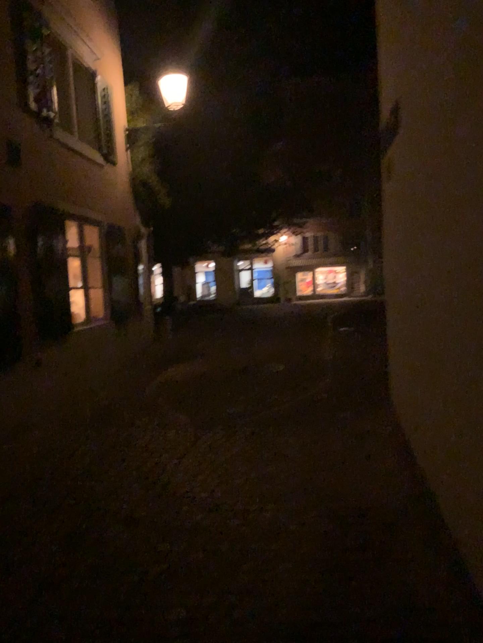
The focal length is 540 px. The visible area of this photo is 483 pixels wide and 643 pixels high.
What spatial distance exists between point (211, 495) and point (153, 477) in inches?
22.7

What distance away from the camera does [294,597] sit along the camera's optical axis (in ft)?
8.01

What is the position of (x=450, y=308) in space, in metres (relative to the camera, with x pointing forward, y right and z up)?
(2.48, 0.97, 0.03)

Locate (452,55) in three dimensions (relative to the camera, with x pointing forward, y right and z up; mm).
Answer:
(2307, 910, 1112)

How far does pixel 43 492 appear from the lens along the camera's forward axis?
3766 mm

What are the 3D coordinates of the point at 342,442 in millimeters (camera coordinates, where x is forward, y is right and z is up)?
(4371, 826, -1037)

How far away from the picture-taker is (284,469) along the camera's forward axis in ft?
12.8

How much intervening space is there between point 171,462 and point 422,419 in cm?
196

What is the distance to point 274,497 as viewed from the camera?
3457 millimetres

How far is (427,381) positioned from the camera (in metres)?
3.26

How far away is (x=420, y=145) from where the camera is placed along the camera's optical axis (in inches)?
124

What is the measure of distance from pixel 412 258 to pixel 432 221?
0.72m

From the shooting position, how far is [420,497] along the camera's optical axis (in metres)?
3.25

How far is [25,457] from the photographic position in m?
4.44

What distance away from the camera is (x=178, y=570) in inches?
108

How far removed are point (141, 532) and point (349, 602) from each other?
4.32 feet

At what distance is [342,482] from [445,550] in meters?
0.96
